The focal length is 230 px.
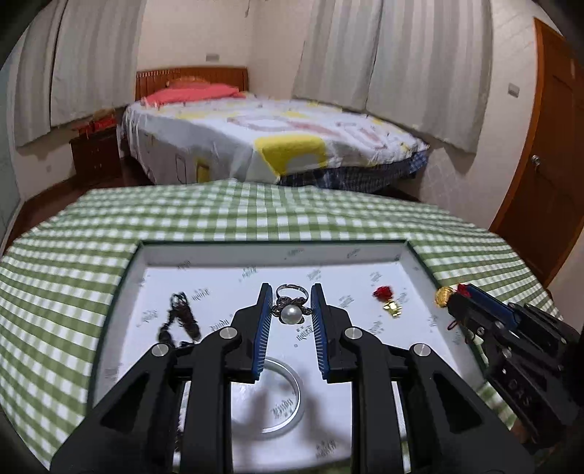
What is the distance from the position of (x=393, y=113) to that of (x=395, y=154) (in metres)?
0.654

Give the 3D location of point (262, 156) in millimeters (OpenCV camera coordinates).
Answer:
(-60, -164, 444)

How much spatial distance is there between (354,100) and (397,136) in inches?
23.03

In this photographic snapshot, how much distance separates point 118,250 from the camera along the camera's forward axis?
23.7 cm

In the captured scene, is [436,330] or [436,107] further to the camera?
[436,107]

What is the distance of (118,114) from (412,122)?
2518mm

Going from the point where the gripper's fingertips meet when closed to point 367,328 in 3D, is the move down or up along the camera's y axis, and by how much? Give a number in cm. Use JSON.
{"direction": "down", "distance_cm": 5.7}

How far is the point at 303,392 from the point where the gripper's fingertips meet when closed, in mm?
87

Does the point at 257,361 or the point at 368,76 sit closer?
the point at 257,361

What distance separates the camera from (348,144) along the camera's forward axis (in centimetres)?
66.2

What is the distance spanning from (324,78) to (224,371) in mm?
2093

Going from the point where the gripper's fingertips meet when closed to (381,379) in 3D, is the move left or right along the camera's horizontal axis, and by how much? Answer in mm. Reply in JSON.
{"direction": "right", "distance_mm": 26}

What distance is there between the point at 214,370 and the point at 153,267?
0.220m

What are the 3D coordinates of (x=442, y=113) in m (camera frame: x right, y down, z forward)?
(1.025, -0.833, 1.116)

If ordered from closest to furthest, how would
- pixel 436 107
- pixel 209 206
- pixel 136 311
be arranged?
pixel 136 311 → pixel 209 206 → pixel 436 107

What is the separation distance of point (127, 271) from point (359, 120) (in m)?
1.448

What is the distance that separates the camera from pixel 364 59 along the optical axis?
1267mm

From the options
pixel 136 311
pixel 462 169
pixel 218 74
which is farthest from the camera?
pixel 218 74

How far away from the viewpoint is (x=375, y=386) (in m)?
0.049

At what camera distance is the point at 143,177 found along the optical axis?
152.5 centimetres

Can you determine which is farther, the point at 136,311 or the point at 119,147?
the point at 119,147

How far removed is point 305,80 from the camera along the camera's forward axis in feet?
5.659

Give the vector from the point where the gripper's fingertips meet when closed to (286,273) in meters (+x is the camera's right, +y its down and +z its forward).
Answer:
(-0.006, 0.008, 0.120)

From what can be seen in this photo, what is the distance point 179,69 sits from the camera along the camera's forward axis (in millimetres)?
1649

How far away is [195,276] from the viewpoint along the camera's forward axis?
8.94 inches

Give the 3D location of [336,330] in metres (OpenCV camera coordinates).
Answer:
(0.017, 0.036, 0.079)

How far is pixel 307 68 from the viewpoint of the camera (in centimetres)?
164.4
